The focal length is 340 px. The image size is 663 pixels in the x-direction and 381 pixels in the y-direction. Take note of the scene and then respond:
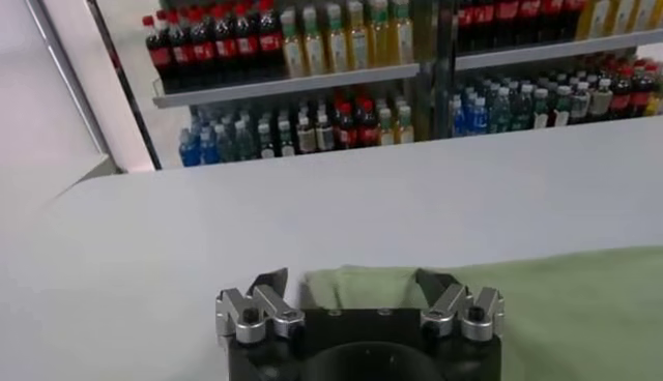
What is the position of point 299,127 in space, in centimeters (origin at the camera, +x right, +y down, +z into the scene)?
(-12.5, -23.7, 122.1)

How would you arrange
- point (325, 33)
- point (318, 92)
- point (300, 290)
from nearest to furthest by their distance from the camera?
point (300, 290), point (325, 33), point (318, 92)

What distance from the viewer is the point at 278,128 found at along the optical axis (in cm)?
126.4

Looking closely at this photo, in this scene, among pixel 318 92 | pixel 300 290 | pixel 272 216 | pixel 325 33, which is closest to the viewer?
pixel 300 290

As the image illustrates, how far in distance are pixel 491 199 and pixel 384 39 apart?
95.1 centimetres

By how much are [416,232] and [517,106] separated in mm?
1142

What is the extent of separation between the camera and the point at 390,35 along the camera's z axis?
1098mm

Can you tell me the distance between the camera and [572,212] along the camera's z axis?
0.274 meters

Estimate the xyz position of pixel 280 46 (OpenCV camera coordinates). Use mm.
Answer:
(-176, -476, 1092)

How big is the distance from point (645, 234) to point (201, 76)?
3.880ft

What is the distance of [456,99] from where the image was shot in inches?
48.73

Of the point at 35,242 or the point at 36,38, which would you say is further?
the point at 36,38

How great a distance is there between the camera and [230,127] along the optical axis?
1219mm

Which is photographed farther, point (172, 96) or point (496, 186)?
point (172, 96)

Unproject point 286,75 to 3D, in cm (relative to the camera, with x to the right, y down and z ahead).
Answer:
(-16.1, -39.6, 113.2)

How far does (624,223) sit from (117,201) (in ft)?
1.528

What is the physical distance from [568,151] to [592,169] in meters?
0.037

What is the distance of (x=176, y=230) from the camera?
305 mm

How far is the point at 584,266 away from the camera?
0.226 metres

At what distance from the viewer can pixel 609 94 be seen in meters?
1.165

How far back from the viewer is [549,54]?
1.116 meters

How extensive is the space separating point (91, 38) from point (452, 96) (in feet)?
5.697

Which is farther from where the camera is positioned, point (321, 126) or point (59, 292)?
point (321, 126)
